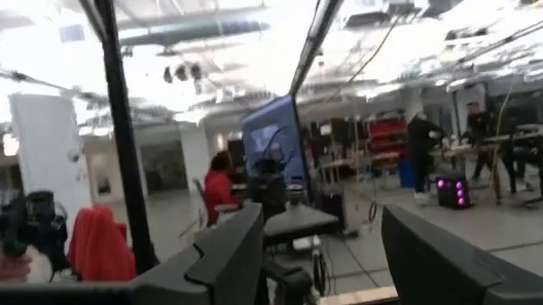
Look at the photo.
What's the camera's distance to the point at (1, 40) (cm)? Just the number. 367.1
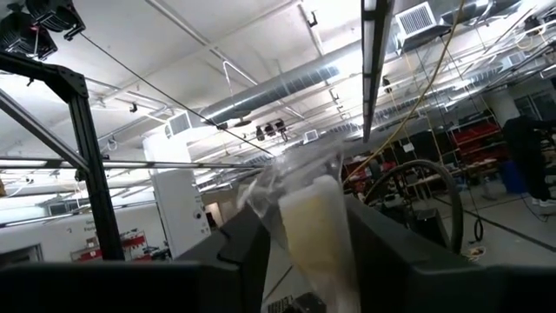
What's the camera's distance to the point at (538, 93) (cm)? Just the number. 499.6
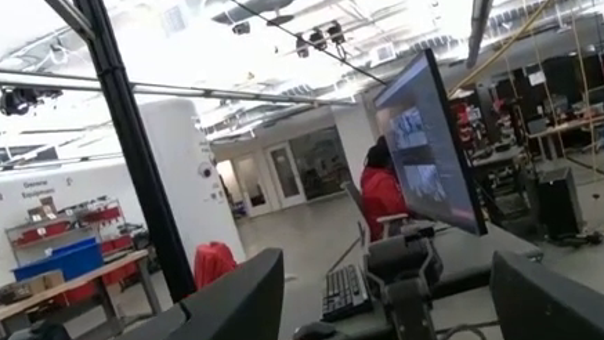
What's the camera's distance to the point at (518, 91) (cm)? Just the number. 518.8
